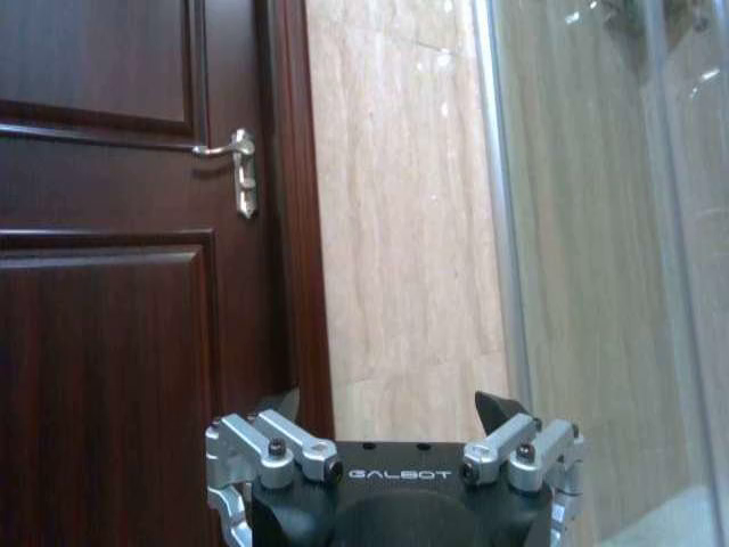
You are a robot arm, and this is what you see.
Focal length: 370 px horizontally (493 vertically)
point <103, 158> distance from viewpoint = 690 millimeters
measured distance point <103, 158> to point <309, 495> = 769 millimeters
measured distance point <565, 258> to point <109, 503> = 1077 millimeters
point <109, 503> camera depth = 656 millimeters
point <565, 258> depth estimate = 967 millimeters
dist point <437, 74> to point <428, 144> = 152 millimeters
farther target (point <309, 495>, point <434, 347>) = point <434, 347>
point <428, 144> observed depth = 915 millimeters
